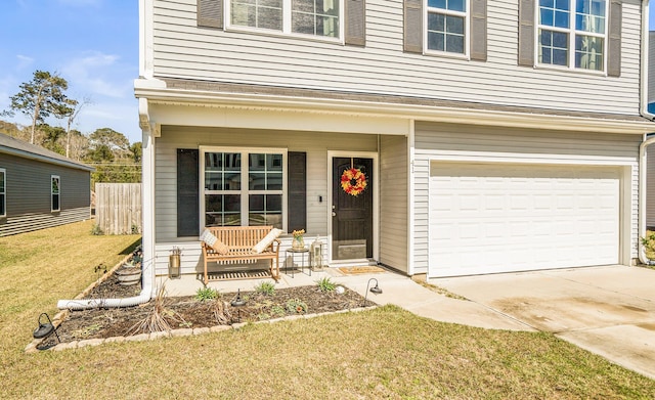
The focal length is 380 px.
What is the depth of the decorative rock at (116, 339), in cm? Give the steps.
Edges: (105, 340), (125, 339)
Actual span ≈ 19.2 cm
Span in pixels = √((125 - 105)² + (340 - 339)²) = 20 px
Distance from the camera = focal length × actual span / span in pixels = 380 × 19.2 / 20 = 364.8 cm
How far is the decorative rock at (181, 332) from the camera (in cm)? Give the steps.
Edges: (171, 333), (192, 331)
Actual span ≈ 21.8 cm
Span in pixels = √((192 - 171)² + (333 - 331)²) = 21 px
Distance from the camera = focal length × actual span / span in pixels = 380 × 21.8 / 21 = 394.5 cm
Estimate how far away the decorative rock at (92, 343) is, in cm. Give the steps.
Edges: (77, 343), (104, 341)
Actual span ≈ 24.6 cm
Span in pixels = √((104 - 77)² + (343 - 341)²) = 27 px
Distance from the camera = focal length × actual span / span in pixels = 380 × 24.6 / 27 = 346.2 cm
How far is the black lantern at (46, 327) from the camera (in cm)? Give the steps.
Edges: (45, 312), (45, 338)
Actual span ≈ 25.3 cm
Span in pixels = 338 - 312 = 26 px
Distance from the camera = focal length × actual span / span in pixels = 380 × 25.3 / 26 = 369.8 cm
